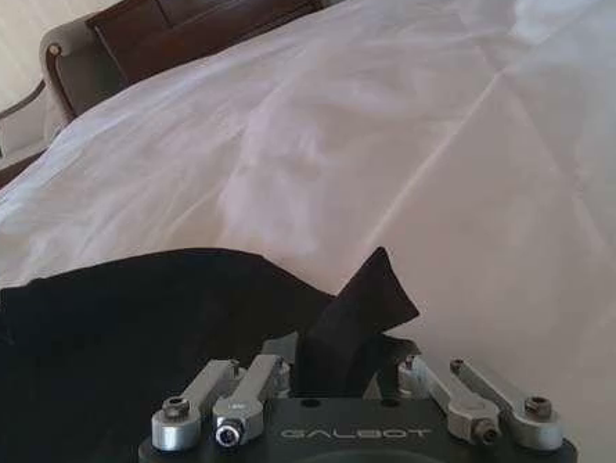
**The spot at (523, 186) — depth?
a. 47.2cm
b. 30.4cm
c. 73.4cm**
b. 30.4cm

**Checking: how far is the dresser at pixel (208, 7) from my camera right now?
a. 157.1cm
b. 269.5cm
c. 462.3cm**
b. 269.5cm

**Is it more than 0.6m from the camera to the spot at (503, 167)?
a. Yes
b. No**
b. No

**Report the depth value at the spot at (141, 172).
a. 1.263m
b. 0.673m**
b. 0.673m

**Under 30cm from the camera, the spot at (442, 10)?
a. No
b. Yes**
a. No

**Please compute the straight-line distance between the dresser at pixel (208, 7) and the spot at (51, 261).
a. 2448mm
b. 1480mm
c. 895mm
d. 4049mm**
a. 2448mm

